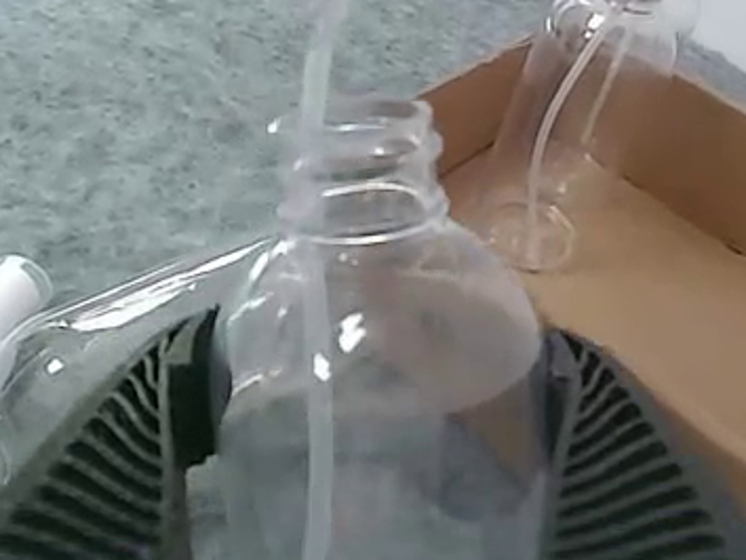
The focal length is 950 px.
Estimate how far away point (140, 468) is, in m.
0.099
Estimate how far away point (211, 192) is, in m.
0.332
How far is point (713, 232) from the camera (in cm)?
38.7
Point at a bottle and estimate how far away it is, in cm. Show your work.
Position in the image: (426, 373)
Edge pixels: (230, 377), (542, 377)
Size in pixels = 542 − 230 = 312 px
Physical size ≈ 4.0 cm
Distance = focal length × physical size ÷ size in pixels = 950 × 4.0 ÷ 312 = 12.2 cm
